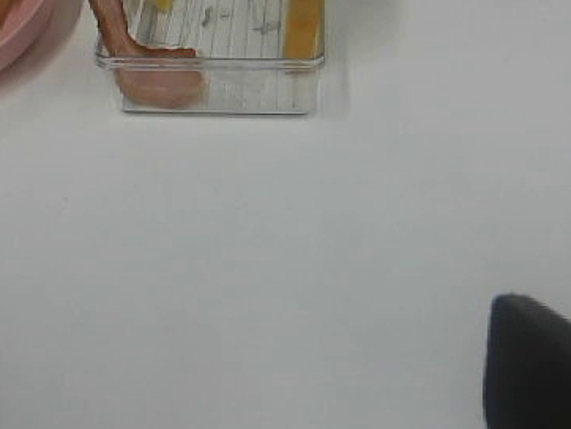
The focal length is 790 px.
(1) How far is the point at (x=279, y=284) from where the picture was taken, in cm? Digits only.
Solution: 40.5
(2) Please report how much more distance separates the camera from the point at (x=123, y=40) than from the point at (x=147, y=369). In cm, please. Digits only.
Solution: 7.6
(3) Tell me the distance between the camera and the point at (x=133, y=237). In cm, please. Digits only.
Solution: 42.3
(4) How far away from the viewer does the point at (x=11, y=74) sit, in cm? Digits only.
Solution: 49.8
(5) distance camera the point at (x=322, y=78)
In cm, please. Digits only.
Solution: 49.5
